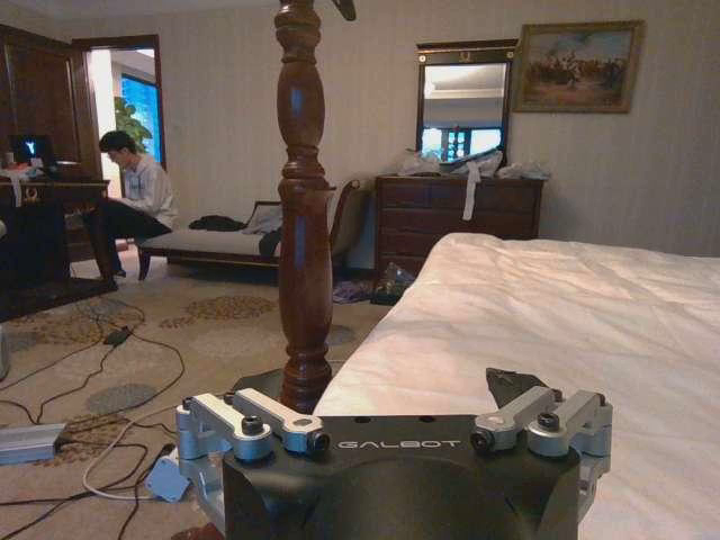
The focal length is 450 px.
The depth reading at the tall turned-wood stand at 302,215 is 0.76 m.
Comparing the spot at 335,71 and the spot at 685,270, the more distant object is the spot at 335,71.
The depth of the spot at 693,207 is 3.23 m.
